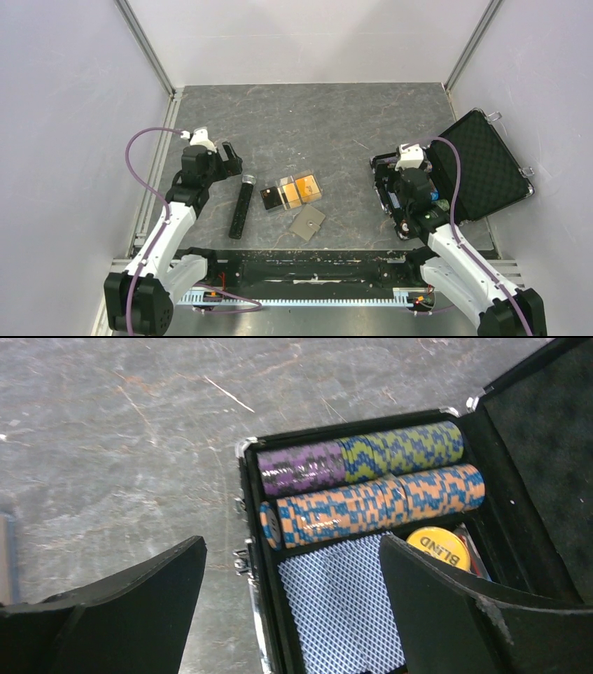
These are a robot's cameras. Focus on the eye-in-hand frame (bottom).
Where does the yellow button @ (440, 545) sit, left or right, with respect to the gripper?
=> Right.
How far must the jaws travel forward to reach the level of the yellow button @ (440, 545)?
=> About 5.0 cm.
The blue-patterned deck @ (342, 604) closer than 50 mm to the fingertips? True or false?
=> False.
